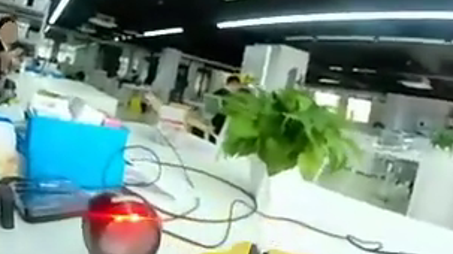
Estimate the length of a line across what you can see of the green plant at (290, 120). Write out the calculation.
Real size ≈ 20.5 cm
Edges: (290, 85), (290, 169)
Size in the image = 169 − 85 = 84 px
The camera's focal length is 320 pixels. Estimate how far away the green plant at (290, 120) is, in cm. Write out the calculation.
Depth = focal length × real size / size in the image = 320 × 20.5 / 84 = 78.1 cm
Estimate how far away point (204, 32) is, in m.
5.50
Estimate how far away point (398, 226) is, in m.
0.74
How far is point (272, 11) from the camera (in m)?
4.94
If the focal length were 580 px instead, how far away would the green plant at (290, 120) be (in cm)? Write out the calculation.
Depth = focal length × real size / size in the image = 580 × 20.5 / 84 = 141.5 cm
